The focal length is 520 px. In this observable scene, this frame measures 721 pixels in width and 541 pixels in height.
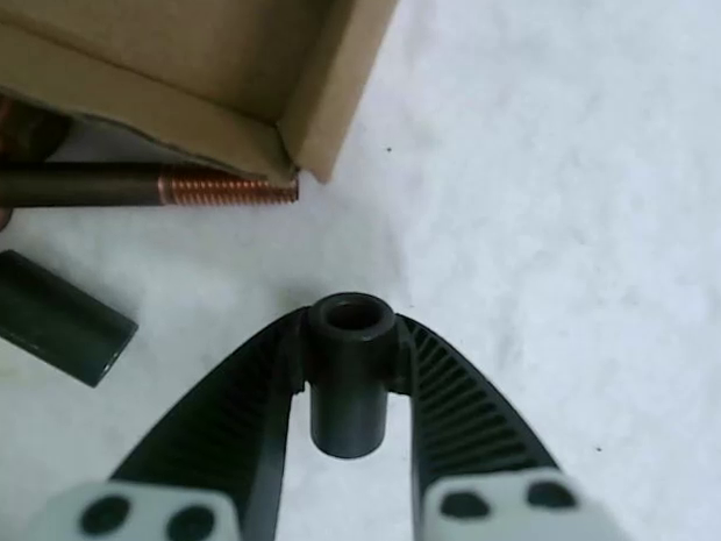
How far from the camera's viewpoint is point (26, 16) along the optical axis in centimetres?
11.7

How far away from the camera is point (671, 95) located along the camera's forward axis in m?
0.127

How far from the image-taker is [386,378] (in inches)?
4.76

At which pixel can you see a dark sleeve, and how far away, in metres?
(350, 399), 0.119 metres

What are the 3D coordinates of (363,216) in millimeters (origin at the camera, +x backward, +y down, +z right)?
(-133, -14, 1)

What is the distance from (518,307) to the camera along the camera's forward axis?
14.3 cm

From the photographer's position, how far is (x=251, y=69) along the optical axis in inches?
4.81

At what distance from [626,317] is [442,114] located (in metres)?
0.076

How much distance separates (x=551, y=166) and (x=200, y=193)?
8.6 centimetres

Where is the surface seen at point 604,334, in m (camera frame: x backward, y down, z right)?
(-0.146, 0.018, 0.068)

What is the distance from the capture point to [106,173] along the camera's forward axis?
0.394 feet

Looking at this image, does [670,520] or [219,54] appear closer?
[219,54]

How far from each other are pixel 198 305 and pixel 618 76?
0.119 meters

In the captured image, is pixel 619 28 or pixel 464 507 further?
pixel 619 28

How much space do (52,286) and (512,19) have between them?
0.123 metres

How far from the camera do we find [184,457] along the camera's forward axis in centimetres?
8.4

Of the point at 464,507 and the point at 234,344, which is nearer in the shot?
the point at 464,507

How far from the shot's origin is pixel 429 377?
10.8cm
